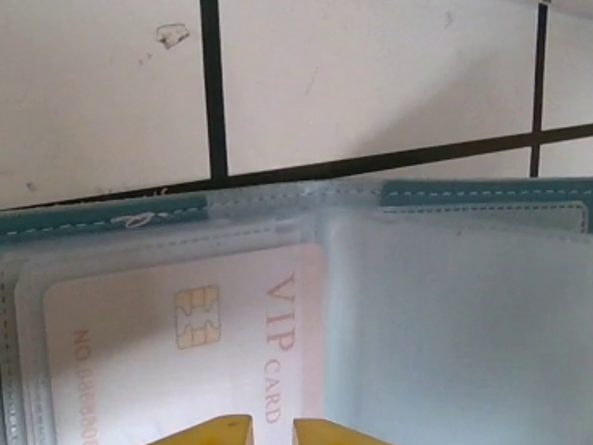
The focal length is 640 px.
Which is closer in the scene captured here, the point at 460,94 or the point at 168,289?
the point at 168,289

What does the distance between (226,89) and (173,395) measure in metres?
0.060

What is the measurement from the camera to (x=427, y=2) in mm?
150

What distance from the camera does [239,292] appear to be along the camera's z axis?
0.398ft

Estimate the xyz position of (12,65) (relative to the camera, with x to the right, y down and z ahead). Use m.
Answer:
(-0.047, -0.026, 0.103)

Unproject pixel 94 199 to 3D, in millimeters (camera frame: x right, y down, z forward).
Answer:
(-37, -4, 115)

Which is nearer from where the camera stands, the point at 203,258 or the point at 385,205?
the point at 203,258

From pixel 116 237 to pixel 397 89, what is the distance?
7.5cm

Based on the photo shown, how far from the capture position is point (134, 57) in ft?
0.374

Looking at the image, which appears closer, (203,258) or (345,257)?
(203,258)

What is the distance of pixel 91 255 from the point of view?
0.353ft

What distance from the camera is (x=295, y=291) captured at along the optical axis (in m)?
0.128

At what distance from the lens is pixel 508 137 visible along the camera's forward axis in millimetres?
175

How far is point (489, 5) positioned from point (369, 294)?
79 mm

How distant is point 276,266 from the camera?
0.409 feet

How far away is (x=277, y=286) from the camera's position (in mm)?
126

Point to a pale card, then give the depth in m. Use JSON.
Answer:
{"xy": [163, 341], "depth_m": 0.115}
